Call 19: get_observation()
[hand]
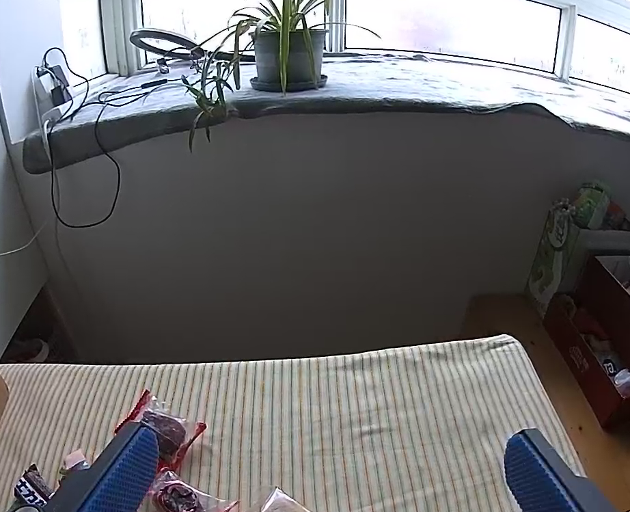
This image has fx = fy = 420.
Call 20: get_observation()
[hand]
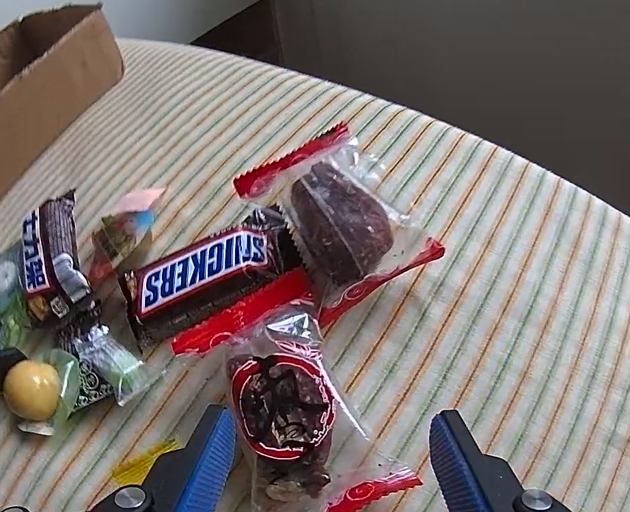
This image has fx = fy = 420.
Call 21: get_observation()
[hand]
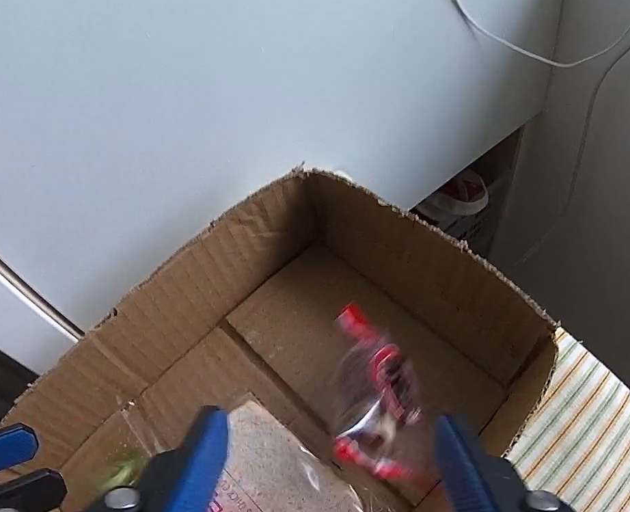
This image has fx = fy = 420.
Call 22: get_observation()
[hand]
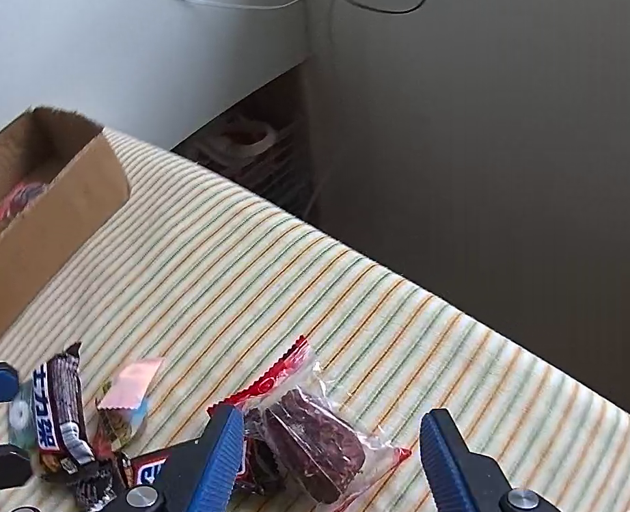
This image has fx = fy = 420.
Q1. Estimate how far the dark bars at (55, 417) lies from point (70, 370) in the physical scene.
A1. Roughly 0.029 m in a straight line.

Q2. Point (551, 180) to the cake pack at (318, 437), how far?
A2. 0.510 m

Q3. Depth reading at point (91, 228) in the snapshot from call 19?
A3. That's 0.751 m.

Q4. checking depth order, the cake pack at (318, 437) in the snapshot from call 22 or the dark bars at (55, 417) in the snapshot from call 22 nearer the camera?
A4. Looks like the cake pack.

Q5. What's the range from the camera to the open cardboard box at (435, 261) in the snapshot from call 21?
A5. It's roughly 0.198 m from the lens.

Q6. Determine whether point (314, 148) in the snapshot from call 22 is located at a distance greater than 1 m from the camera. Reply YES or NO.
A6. NO

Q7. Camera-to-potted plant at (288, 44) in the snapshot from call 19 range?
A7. The camera is 0.635 m from the potted plant at (288, 44) in the snapshot from call 19.

